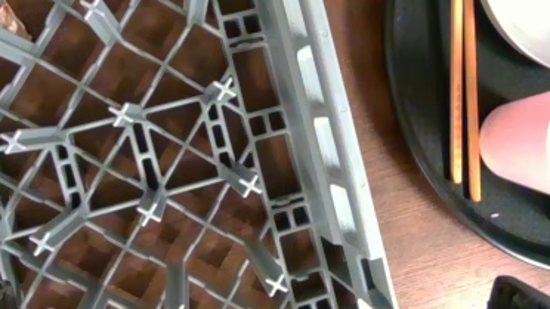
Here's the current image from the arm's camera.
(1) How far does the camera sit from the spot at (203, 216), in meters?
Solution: 0.330 m
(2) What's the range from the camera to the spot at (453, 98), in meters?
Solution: 0.355 m
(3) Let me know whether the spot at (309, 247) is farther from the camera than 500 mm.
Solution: no
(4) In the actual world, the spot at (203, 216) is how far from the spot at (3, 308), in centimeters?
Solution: 24.0 cm
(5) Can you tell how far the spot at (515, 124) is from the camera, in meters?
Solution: 0.318 m
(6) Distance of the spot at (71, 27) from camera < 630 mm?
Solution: yes
